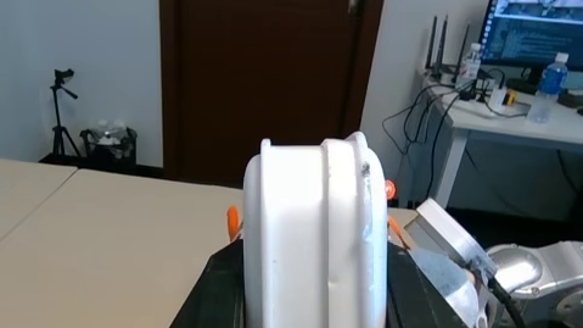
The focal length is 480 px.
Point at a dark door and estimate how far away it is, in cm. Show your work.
Position in the image: (257, 53)
Opposite edges: (162, 64), (370, 64)
Size in pixels = 370 - 162 = 208 px
Real size ≈ 96.9 cm
Distance = focal length · real size / size in pixels = 480 · 96.9 / 208 = 223.6 cm
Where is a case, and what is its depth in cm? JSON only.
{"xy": [318, 310], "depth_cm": 9.4}
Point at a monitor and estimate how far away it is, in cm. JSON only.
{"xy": [562, 17], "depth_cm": 181.2}
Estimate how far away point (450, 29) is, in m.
2.101
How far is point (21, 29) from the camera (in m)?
2.144
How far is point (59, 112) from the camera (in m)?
2.389
